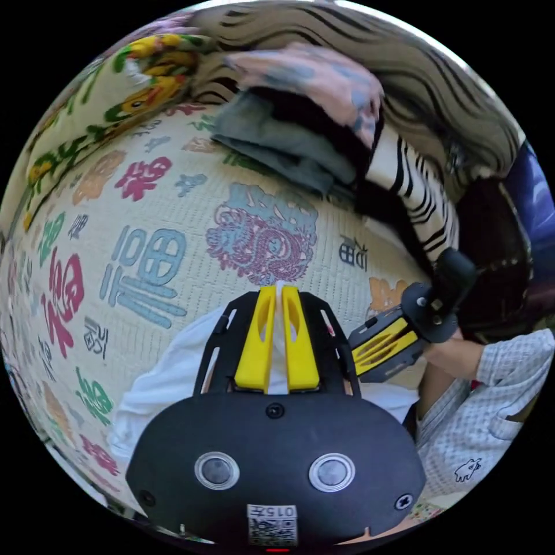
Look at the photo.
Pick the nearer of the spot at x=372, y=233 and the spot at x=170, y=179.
the spot at x=170, y=179
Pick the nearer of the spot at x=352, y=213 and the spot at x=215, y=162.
the spot at x=215, y=162
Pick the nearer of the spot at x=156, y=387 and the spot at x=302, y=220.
the spot at x=156, y=387
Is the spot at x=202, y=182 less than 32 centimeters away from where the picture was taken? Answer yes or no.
yes
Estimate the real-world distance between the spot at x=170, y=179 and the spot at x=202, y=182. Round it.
7 centimeters
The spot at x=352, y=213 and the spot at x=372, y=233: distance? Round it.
6 centimeters
